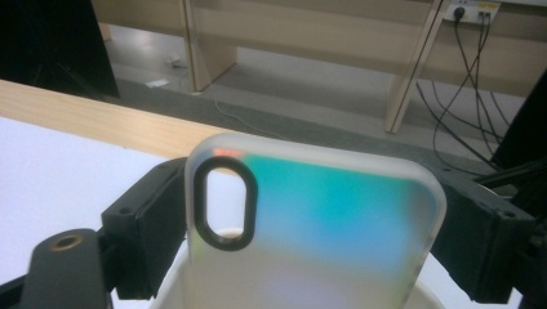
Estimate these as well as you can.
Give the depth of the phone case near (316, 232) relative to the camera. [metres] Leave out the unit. 0.079
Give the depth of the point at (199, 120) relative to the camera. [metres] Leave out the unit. 1.536
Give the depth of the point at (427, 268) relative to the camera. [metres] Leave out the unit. 0.221
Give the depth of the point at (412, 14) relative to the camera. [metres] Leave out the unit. 1.199
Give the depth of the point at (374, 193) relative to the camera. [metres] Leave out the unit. 0.073
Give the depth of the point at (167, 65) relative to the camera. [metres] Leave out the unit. 2.038
